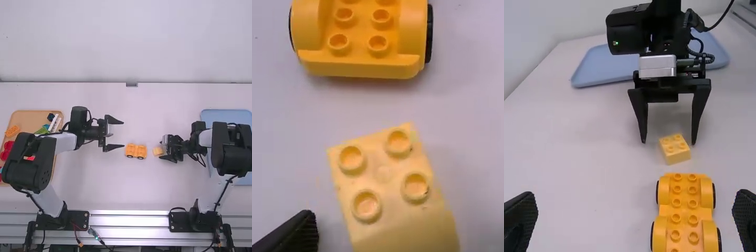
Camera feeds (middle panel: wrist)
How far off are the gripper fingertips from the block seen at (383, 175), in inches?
about 0.8 in
